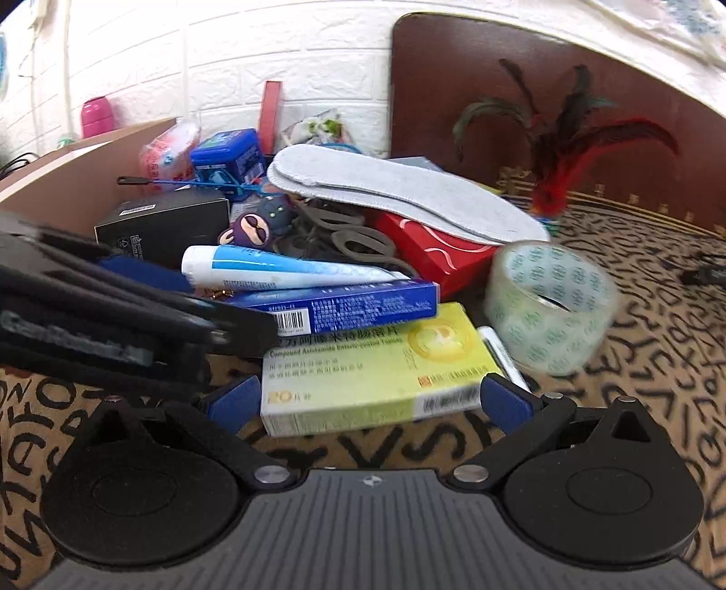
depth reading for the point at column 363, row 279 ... 18.0 cm
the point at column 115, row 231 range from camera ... 17.6 cm
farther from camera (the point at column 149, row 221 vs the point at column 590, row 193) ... the point at column 590, row 193
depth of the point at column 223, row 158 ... 26.3 cm
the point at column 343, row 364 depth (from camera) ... 16.3 cm
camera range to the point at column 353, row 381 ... 15.6 cm
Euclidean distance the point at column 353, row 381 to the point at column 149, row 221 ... 16.9 cm
